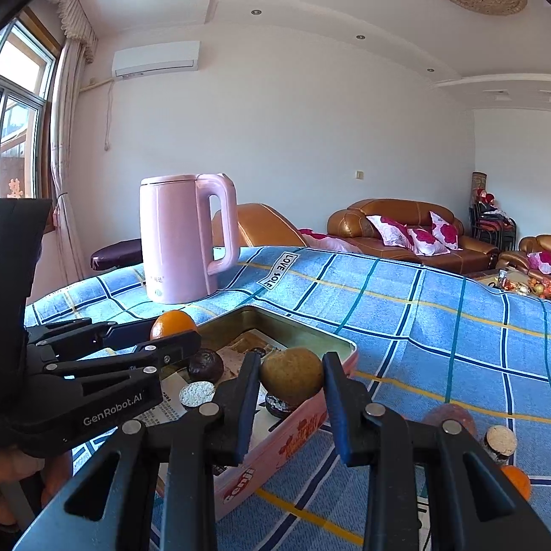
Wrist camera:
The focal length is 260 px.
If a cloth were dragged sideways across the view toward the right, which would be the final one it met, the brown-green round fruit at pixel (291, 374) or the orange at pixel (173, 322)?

the brown-green round fruit

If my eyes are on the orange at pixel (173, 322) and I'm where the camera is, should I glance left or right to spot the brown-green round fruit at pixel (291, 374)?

right

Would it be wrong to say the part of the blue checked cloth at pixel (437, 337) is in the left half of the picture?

yes

